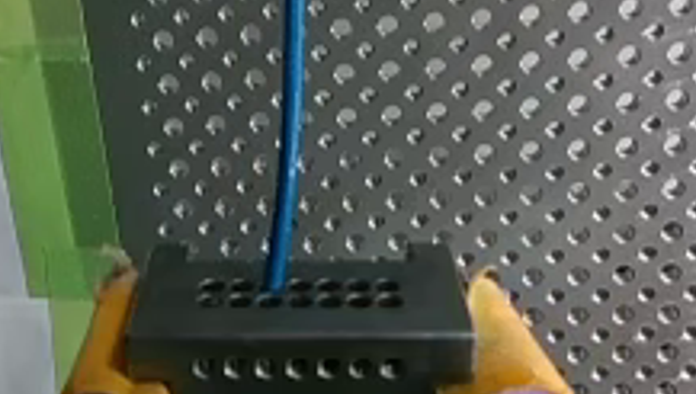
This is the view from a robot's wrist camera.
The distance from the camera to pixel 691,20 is 41 centimetres.
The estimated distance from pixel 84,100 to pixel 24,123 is 3 centimetres.
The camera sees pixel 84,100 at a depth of 44 centimetres.
